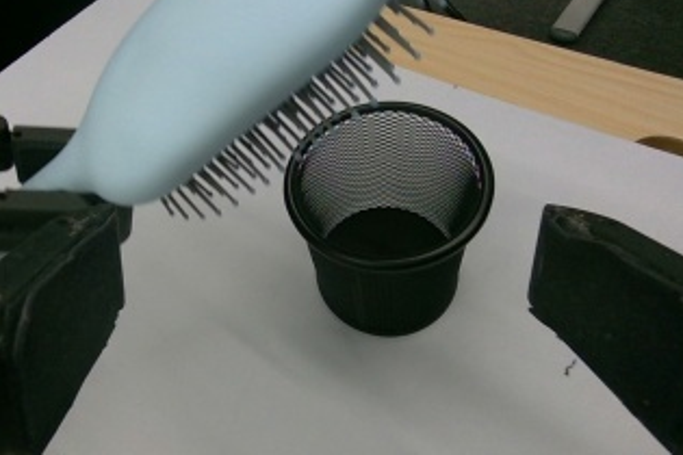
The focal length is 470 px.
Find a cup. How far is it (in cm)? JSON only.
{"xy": [387, 178], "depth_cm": 27.3}
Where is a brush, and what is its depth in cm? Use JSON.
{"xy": [254, 50], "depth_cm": 11.5}
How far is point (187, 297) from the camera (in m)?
0.299
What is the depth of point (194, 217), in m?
0.332
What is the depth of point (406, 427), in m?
0.236
